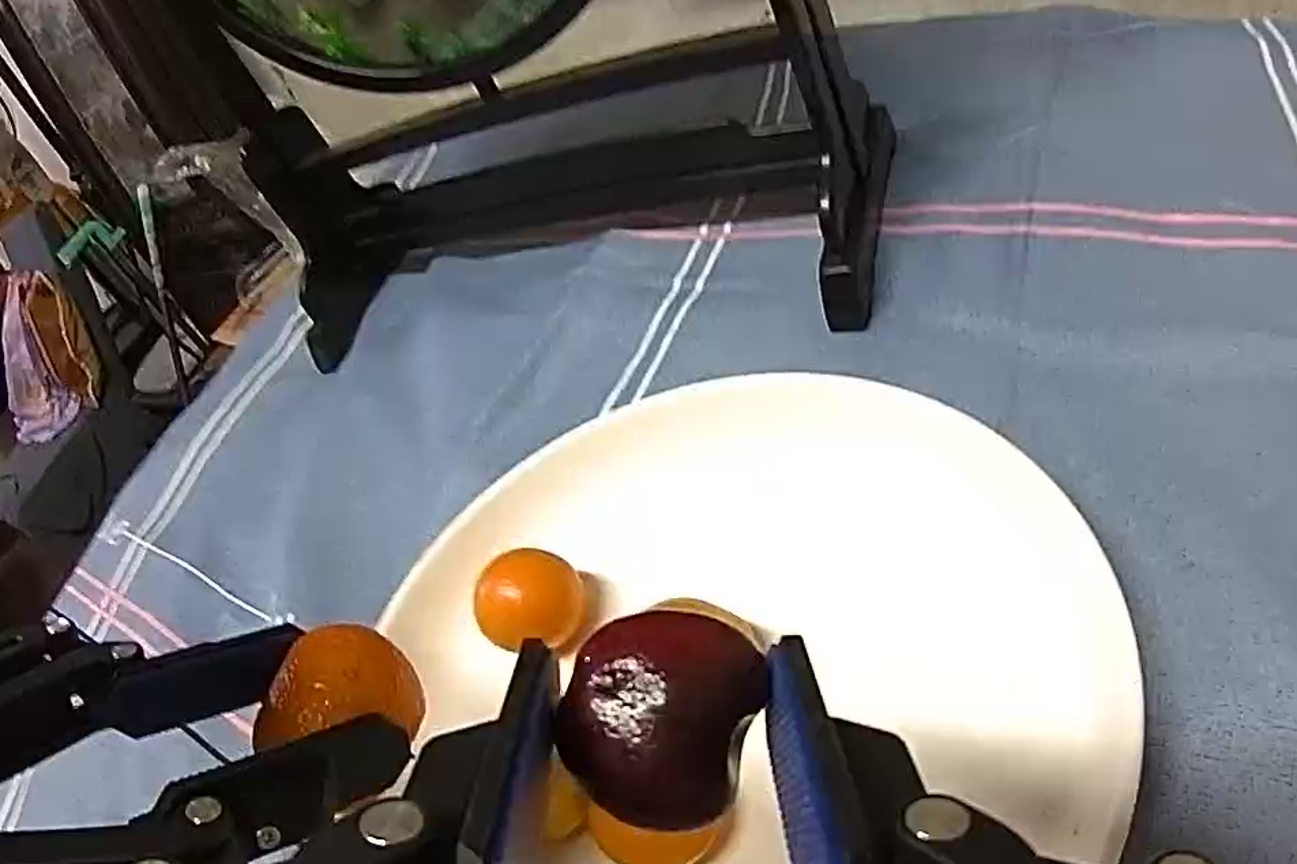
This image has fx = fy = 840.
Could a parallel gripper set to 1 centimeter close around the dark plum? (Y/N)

N

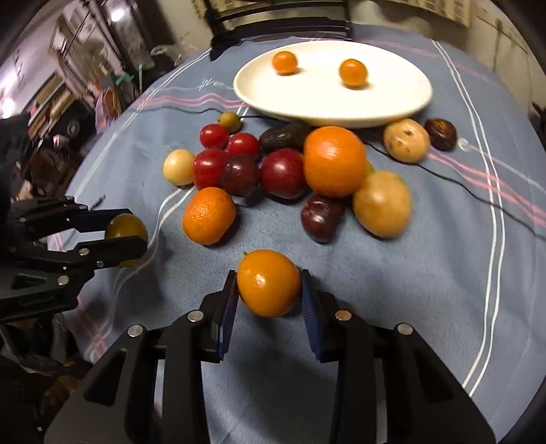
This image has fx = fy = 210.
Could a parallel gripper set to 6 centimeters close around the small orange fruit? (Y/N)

Y

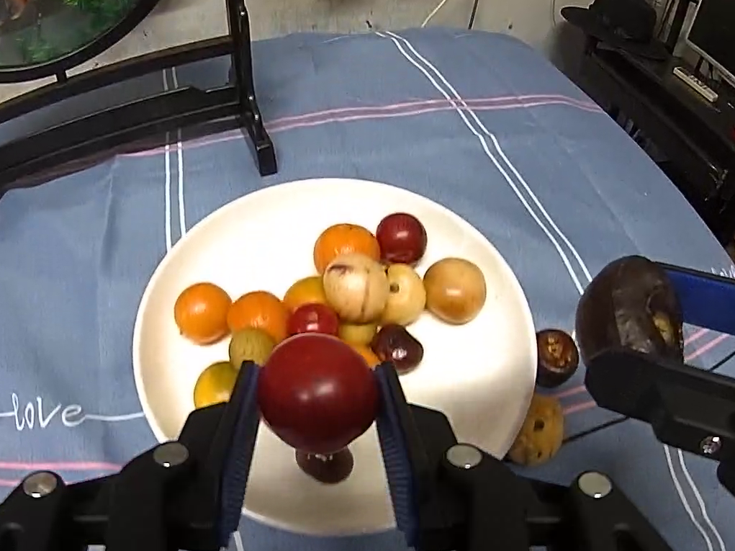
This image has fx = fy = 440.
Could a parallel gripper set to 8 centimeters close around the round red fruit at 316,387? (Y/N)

Y

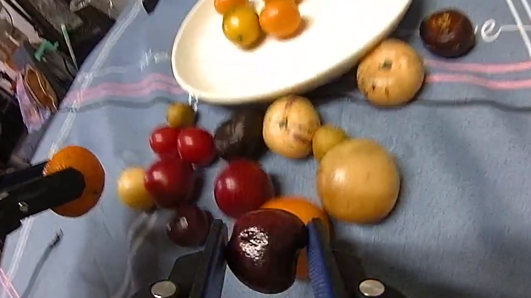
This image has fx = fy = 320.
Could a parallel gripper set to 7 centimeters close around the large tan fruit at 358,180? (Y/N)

Y

